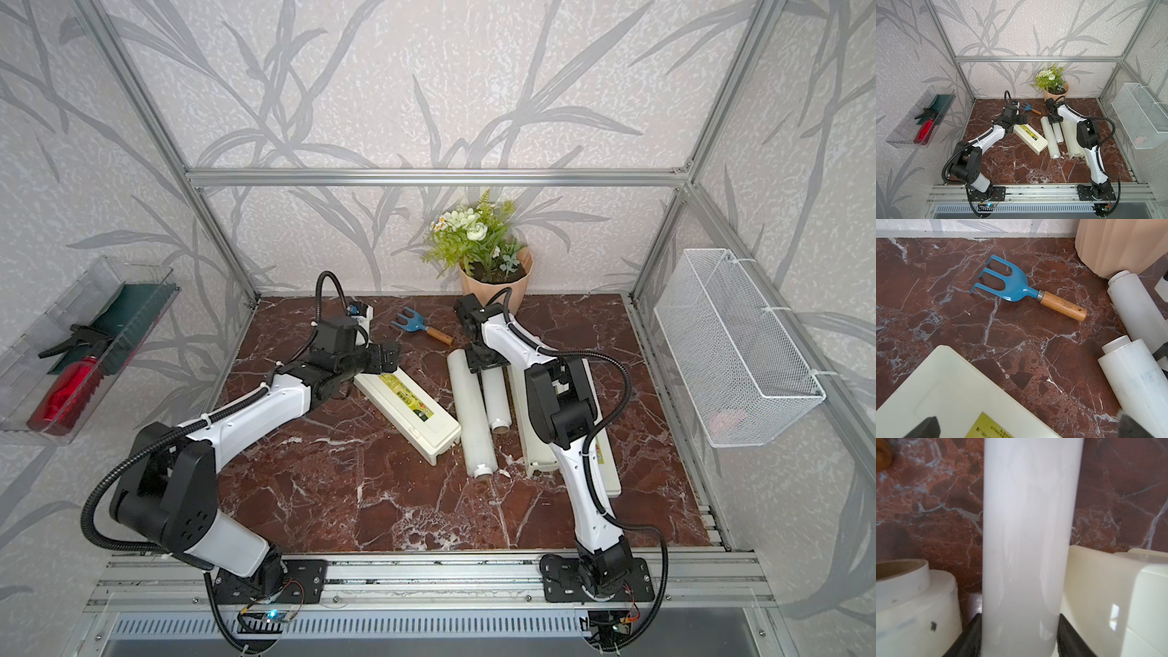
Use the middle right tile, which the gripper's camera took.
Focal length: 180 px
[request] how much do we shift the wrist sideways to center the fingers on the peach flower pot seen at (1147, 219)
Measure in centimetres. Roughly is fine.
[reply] Looks like 17 centimetres right.
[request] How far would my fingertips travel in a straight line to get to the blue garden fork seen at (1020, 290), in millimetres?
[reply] The gap is 227 millimetres.
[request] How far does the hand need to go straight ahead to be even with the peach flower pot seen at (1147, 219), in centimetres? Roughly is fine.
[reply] I'd say 22 centimetres.
